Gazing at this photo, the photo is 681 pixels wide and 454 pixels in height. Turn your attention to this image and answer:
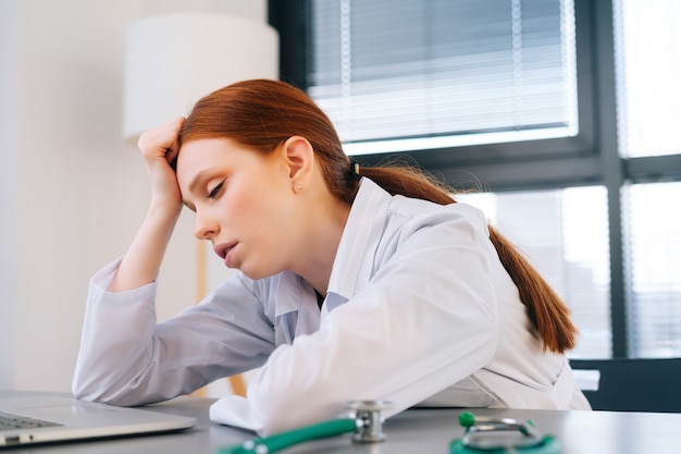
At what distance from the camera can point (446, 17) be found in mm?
2660

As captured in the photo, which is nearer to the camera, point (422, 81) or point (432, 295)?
point (432, 295)

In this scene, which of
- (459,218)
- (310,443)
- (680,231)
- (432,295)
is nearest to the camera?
(310,443)

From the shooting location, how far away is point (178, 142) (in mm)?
1286

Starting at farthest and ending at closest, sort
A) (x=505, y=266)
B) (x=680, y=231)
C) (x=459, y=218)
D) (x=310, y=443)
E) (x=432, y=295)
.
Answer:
(x=680, y=231) → (x=505, y=266) → (x=459, y=218) → (x=432, y=295) → (x=310, y=443)

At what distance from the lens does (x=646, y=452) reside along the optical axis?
2.06ft

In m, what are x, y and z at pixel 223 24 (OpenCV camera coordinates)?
(-0.32, -0.56, 2.28)

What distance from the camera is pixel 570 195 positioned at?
2461 millimetres

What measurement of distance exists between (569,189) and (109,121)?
4.83ft

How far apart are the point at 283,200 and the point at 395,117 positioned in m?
1.57

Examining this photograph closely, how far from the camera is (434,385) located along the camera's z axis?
831 millimetres

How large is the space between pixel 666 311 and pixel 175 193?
1568mm

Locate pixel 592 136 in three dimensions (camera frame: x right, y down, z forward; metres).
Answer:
(0.74, -0.26, 2.42)

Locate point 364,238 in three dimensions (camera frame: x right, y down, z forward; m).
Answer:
(0.03, 0.02, 1.12)

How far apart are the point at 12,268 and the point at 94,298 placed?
1.21 metres

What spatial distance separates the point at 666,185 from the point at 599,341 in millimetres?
485

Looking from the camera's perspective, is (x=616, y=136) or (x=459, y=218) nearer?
(x=459, y=218)

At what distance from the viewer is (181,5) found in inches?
114

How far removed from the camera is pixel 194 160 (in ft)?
3.92

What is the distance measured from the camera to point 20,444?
73 cm

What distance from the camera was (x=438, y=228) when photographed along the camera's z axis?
98 centimetres

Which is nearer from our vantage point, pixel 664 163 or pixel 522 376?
pixel 522 376

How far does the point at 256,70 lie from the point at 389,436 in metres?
1.75
